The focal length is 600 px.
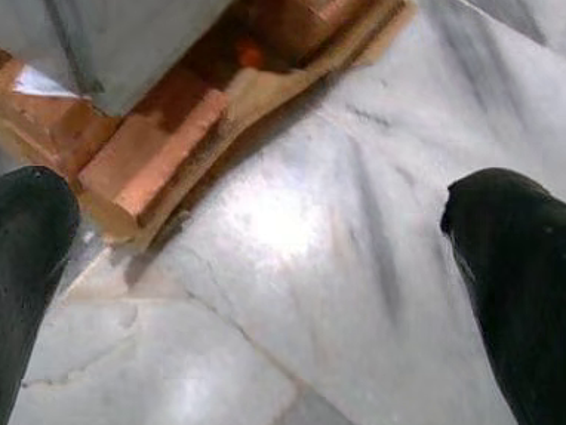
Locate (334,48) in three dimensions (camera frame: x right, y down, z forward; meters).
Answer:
(0.071, -0.232, 0.842)

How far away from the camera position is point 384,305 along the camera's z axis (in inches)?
30.40

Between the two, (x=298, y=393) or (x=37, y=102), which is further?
(x=298, y=393)

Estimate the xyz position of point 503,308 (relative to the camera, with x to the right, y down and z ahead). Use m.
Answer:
(0.030, 0.013, 0.090)

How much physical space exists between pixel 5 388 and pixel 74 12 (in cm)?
39.5

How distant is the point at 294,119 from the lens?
2.749 ft

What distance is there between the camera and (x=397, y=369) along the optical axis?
2.461 feet

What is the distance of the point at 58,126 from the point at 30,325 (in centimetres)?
55.6

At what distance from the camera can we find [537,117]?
2.914 ft

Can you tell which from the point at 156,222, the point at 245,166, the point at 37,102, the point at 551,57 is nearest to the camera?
the point at 37,102

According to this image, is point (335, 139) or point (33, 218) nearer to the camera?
point (33, 218)

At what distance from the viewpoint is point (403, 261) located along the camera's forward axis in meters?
0.794

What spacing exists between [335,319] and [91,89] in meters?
0.410

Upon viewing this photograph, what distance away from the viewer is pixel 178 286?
740 mm

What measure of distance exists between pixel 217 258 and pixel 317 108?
0.259 meters

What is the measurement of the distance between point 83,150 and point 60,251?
2.049ft

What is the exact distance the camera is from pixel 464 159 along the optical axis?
0.853 meters

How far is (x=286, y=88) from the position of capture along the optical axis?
81.3cm

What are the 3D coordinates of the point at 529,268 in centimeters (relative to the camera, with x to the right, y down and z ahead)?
(3.1, 0.7, 8.3)

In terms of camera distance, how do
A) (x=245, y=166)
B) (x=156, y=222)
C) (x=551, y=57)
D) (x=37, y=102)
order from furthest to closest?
(x=551, y=57)
(x=245, y=166)
(x=156, y=222)
(x=37, y=102)

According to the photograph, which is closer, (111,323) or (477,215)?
(477,215)

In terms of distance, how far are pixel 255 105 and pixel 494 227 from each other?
74.1 cm

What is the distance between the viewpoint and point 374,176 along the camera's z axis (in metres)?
0.826
